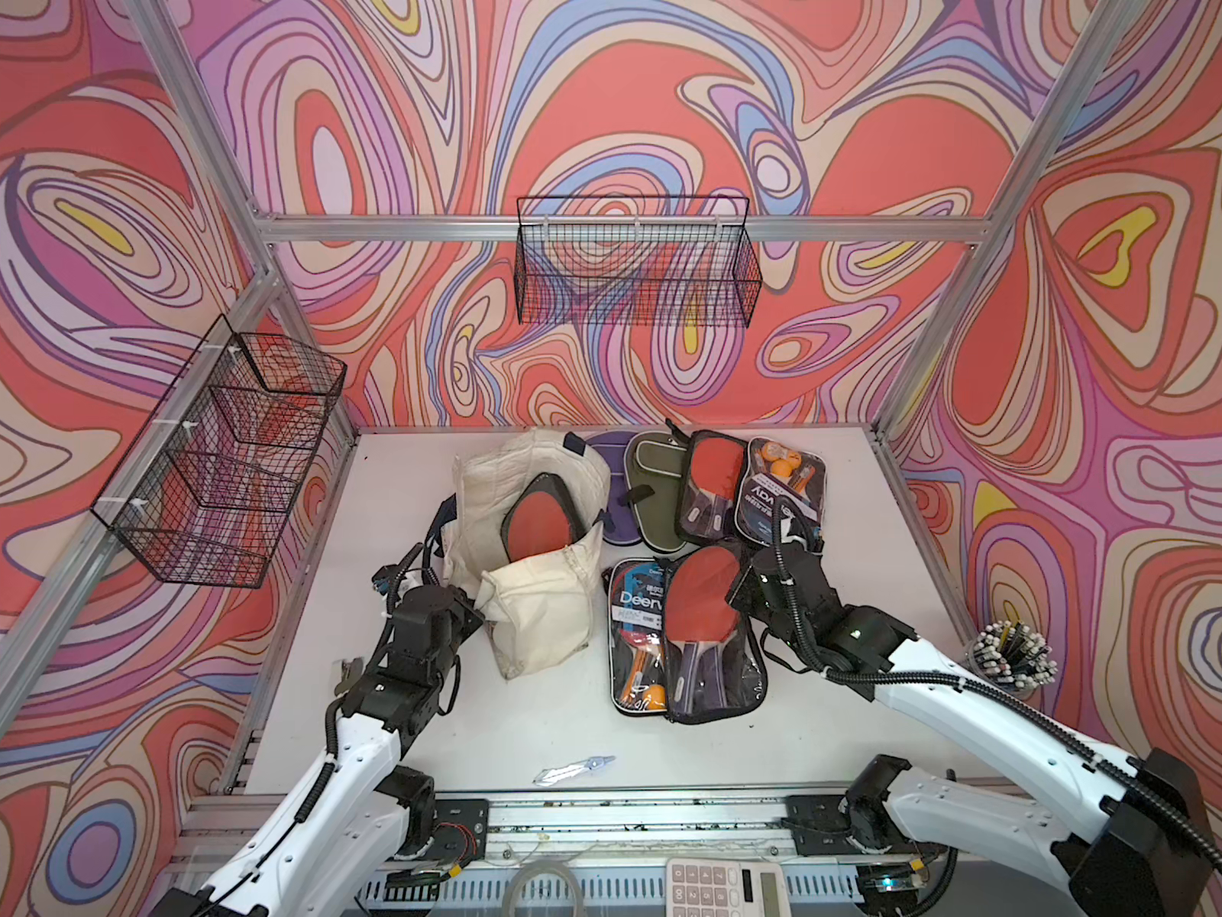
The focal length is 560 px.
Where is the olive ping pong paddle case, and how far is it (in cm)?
(657, 468), 110.3 cm
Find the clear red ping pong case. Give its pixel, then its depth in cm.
(713, 479), 108.5 cm
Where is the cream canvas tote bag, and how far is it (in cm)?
(536, 609), 81.6 cm
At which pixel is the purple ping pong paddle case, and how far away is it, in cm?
(625, 530), 104.3 cm
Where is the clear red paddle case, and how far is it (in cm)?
(544, 518), 99.3 cm
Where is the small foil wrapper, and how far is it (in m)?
(560, 772), 0.795 m
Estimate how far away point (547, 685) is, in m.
0.88
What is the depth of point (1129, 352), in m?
0.70
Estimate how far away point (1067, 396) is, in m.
0.78
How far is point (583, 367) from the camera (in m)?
1.16
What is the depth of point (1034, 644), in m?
0.73
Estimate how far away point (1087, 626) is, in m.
0.75
